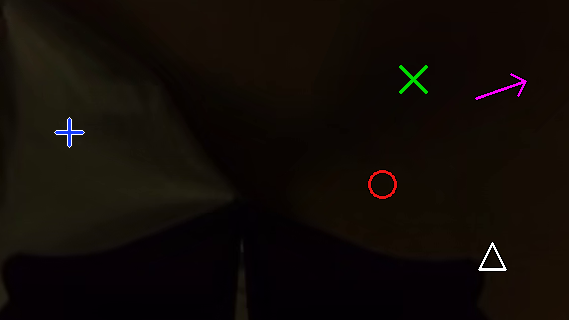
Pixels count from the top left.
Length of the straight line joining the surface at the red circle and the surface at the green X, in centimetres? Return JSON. {"answer_cm": 4.3}
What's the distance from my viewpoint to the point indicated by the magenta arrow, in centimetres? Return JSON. {"answer_cm": 12.3}
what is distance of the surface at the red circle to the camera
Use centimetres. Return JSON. {"answer_cm": 12.7}
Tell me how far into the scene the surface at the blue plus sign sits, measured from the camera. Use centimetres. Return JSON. {"answer_cm": 11.4}
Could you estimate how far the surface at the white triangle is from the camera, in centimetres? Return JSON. {"answer_cm": 12.4}
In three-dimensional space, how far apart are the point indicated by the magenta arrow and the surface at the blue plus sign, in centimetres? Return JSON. {"answer_cm": 19.6}
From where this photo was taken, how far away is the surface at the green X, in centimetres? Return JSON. {"answer_cm": 12.6}
